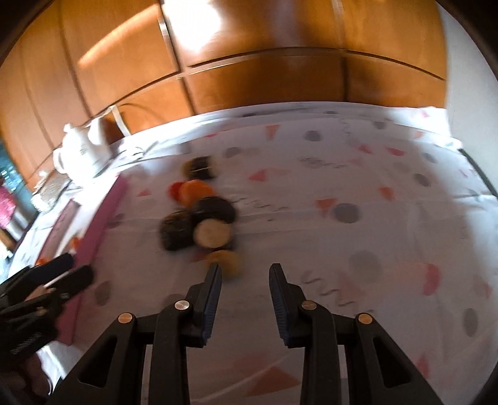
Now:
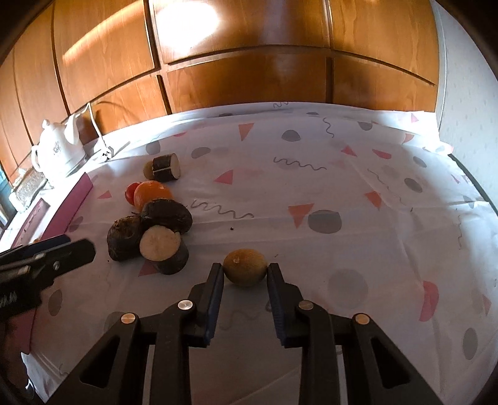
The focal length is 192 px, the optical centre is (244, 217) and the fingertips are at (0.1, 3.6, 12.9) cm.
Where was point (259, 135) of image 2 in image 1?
[285, 136]
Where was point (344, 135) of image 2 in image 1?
[361, 135]
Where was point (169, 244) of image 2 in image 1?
[222, 234]
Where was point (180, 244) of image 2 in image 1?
[230, 233]
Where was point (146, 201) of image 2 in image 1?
[196, 199]
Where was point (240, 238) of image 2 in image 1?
[278, 227]
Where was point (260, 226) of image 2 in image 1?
[294, 217]
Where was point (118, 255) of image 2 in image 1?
[172, 245]
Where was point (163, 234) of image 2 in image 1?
[215, 226]
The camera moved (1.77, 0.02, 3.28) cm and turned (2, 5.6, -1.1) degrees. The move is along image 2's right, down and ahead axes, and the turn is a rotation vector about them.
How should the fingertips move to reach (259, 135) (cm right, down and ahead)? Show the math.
In image 1: (285, 136)
Lens distortion: too large to triangulate
Depth by eye ≈ 27.6 cm
Right of the camera ≈ 2.3 cm
Down from the camera ≈ -12.6 cm
Offset = (right, down, depth) - fingertips = (2.3, -12.6, 27.6) - (0.1, 3.6, 12.9) = (2.2, -16.2, 14.7) cm
If I closed now, would that point be between the fingertips? no
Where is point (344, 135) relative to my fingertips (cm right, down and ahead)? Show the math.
In image 1: (361, 135)
Lens distortion: too large to triangulate
Depth by eye ≈ 26.0 cm
Right of the camera ≈ 16.2 cm
Down from the camera ≈ -13.2 cm
Offset = (right, down, depth) - fingertips = (16.2, -13.2, 26.0) - (0.1, 3.6, 12.9) = (16.1, -16.8, 13.1) cm
If I closed now, would that point be between the fingertips? no
